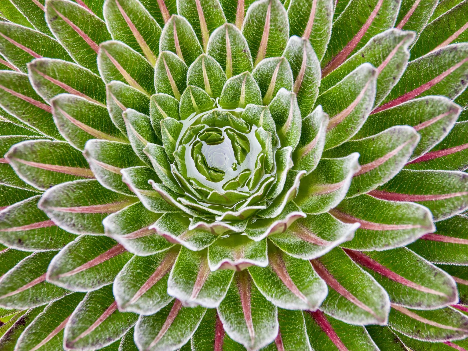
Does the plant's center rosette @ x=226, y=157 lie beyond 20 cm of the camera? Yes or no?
Yes

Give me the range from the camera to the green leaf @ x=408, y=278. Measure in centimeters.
36.7 cm

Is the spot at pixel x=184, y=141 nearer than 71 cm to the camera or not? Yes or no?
Yes

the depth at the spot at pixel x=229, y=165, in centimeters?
39.6 cm

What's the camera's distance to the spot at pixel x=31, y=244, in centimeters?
38.1 cm

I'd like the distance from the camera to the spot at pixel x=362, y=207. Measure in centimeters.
37.8 cm

